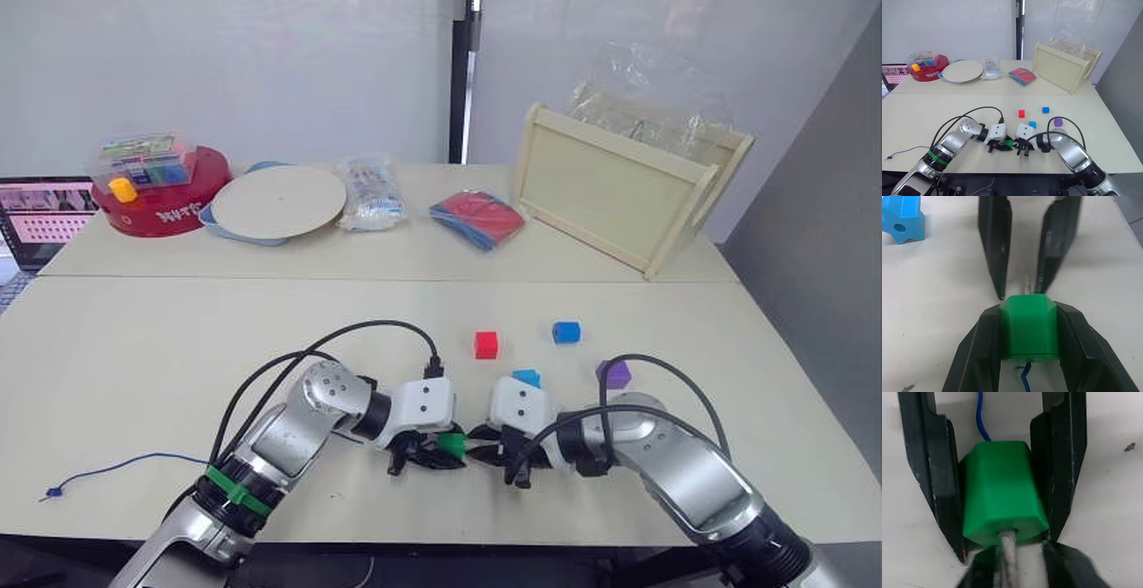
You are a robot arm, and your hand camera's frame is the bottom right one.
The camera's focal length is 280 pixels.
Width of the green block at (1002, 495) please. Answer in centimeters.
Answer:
That'd be about 2.5 centimeters.
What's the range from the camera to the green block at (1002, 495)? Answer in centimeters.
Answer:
The depth is 9.0 centimeters.
